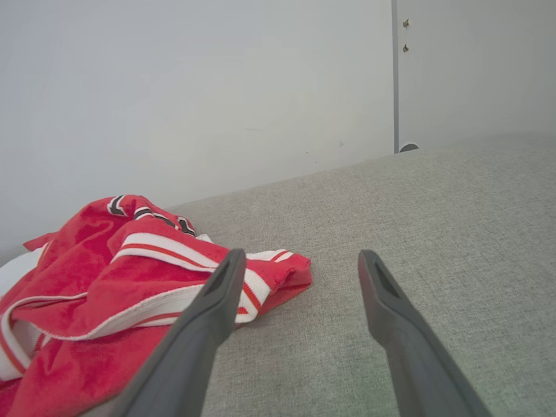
What is the distance between the spot at pixel column 399, row 192 and the spot at pixel column 171, row 270, measured point to point (cm)? No need to be exact. Answer in JSON.
Answer:
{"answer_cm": 20}
Point to the pale wall. Answer in JSON.
Answer:
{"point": [159, 87]}
